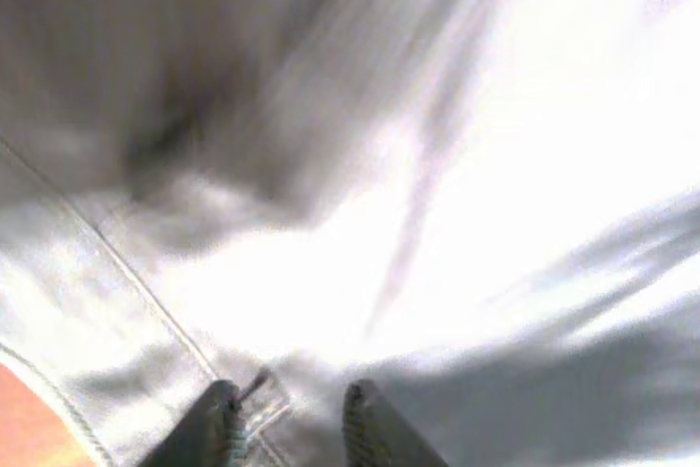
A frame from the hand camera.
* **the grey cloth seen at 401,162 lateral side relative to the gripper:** right
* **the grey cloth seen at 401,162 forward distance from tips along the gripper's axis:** 7 centimetres
